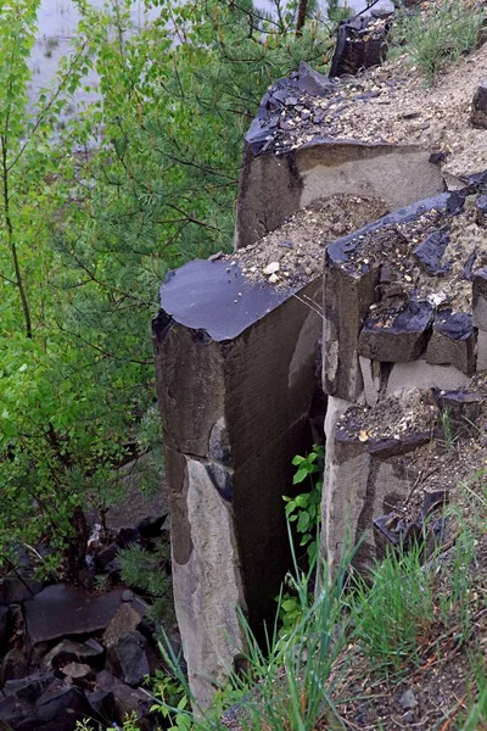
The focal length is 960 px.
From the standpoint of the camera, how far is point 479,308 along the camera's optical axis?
3.40 metres

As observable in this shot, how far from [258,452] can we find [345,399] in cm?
71

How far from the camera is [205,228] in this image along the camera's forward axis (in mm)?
6121

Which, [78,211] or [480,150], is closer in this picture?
[480,150]

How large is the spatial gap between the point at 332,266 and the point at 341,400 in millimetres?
539

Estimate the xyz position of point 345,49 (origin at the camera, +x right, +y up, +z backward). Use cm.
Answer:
(61, 189, -578)

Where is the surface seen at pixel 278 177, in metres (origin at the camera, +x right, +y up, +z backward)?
(0.17, 0.93, -4.78)

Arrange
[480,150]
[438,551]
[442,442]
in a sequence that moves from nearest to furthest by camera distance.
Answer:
[438,551], [442,442], [480,150]

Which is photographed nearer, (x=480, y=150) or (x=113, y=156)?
(x=480, y=150)

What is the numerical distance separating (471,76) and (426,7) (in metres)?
1.36

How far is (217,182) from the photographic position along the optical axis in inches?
255

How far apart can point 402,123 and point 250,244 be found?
98cm

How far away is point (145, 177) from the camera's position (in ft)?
20.4

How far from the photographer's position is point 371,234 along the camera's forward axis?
3822 millimetres

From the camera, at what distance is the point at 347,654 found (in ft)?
7.69

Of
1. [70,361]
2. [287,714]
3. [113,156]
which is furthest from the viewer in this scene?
[113,156]

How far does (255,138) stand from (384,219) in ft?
3.91

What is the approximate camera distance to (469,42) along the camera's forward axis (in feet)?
16.5

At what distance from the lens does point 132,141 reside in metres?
6.91

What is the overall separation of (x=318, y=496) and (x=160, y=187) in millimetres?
2483

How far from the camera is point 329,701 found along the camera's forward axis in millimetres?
2074

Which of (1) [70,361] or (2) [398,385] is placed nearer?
(2) [398,385]

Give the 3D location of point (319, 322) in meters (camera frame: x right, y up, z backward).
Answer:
(0.35, 0.20, -4.41)
